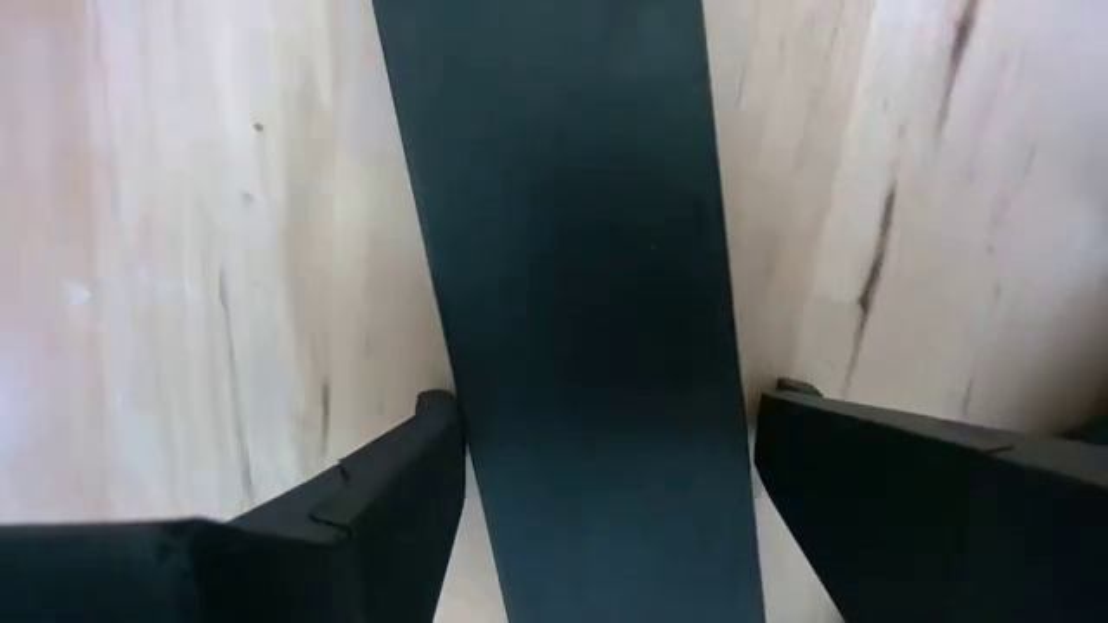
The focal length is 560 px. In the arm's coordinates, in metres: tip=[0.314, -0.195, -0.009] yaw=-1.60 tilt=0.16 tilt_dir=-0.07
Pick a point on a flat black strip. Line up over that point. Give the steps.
Flat black strip: pixel (554, 208)
Going straight down, the gripper lands at: (610, 411)
Gap right in the picture ≈ -0.010 m
Gap up in the picture ≈ 0.039 m
Picture right, in the arm's axes = (cos(yaw), sin(yaw)) = (cos(-1.60), sin(-1.60)) = (-0.029, -1.000)
Picture up, in the arm's axes = (-sin(yaw), cos(yaw)) = (1.000, -0.029)
Move = gap right · picture right + gap up · picture up = -0.010 · (-0.029, -1.000) + 0.039 · (1.000, -0.029) = (0.039, 0.009) m
Goal = tip + move = (0.314, -0.195) + (0.039, 0.009) = (0.353, -0.186) m
Distance to move = √(0.039² + 0.009²) = 0.040 m
Already lined up (within 0.02 m)? 0.040 ≥ 0.02, so no
